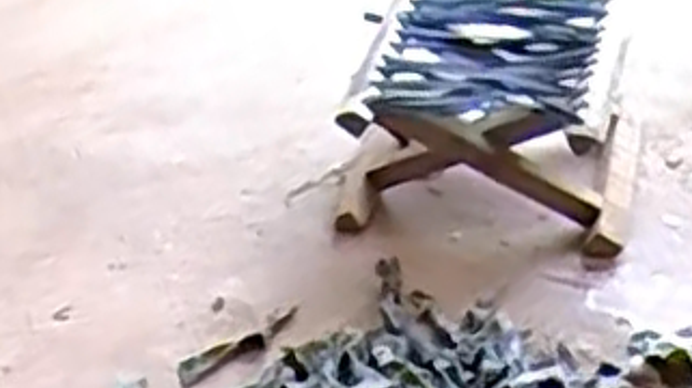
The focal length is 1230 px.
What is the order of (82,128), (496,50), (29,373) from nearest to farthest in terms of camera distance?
(29,373) → (496,50) → (82,128)

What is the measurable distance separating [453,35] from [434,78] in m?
0.085

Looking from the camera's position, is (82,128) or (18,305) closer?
(18,305)

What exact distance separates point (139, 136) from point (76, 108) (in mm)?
94

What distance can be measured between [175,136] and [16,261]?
9.39 inches

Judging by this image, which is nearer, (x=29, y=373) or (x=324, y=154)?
(x=29, y=373)

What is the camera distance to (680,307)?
3.351 feet

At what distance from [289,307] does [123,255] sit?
189mm

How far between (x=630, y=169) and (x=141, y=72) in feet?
1.873

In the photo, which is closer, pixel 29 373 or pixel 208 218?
pixel 29 373

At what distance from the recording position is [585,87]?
1.046 meters

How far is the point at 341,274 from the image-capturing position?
107.8 cm

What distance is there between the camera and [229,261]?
1103mm

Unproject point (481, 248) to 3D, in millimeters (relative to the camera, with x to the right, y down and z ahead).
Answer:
(120, 49, 1099)

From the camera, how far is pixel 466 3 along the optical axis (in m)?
1.175

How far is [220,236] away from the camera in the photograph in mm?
1144

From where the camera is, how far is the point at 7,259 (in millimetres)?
1139

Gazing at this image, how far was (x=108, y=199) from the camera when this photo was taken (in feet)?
3.999

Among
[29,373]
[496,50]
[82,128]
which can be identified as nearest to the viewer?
[29,373]

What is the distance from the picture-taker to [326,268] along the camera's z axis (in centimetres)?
108.7

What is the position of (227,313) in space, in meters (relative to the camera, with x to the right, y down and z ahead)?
(-0.101, 0.102, 1.047)

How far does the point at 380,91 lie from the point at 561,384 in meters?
0.313

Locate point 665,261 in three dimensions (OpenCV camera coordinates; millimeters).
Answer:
(275, 58, 1074)
